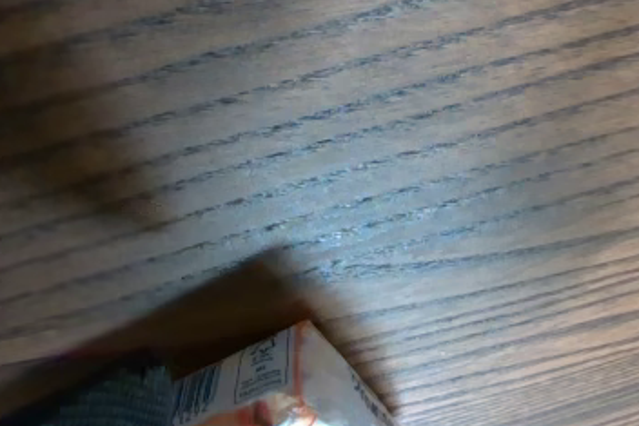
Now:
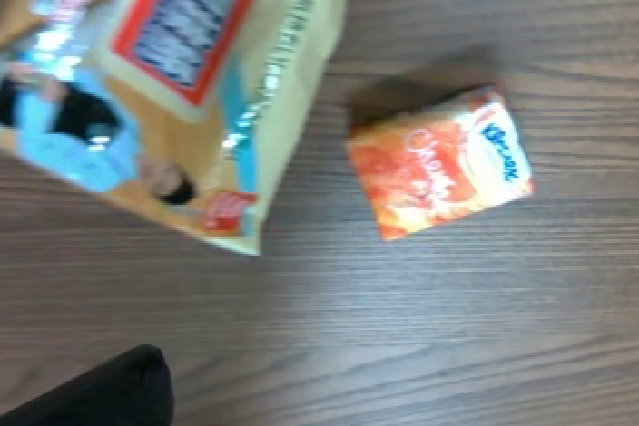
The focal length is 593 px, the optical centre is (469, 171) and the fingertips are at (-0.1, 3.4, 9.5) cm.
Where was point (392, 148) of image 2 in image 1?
out of view
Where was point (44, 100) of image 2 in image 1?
out of view
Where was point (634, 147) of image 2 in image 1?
[600, 332]
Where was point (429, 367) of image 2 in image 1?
out of view
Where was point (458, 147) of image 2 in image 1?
out of view
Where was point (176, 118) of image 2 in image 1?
out of view
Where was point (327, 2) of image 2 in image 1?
out of view
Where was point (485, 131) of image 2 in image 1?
out of view
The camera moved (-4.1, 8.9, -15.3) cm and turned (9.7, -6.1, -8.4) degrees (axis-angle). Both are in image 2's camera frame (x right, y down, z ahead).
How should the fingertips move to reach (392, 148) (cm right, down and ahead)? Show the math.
Same point in image 1: out of view, so can't triangulate
Estimated depth ≈ 25.9 cm
Right of the camera = (x − centre x) × depth / focal length = (392 − 469) × 25.9 / 593 = -3.4 cm
Down from the camera = (y − centre y) × depth / focal length = (148 − 171) × 25.9 / 593 = -1.0 cm
Offset = (right, down, depth) − fingertips = (-3.4, -1.0, 25.9) − (-0.1, 3.4, 9.5) = (-3.3, -4.4, 16.4) cm
Between the fingers? no
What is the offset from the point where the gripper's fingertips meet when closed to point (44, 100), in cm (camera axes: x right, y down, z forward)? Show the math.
Same point in image 1: out of view, so can't triangulate
Estimated depth ≈ 22.3 cm
Right of the camera ≈ -16.2 cm
Down from the camera ≈ -2.7 cm
Offset = (right, down, depth) − fingertips = (-16.2, -2.7, 22.3) − (-0.1, 3.4, 9.5) = (-16.1, -6.1, 12.8) cm
Between the fingers? no
